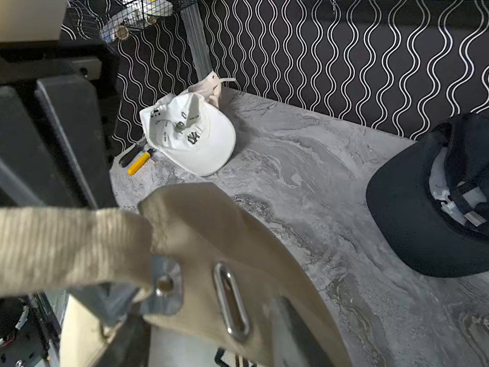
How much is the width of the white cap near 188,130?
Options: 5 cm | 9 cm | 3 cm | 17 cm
17 cm
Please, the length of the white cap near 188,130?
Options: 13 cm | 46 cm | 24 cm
24 cm
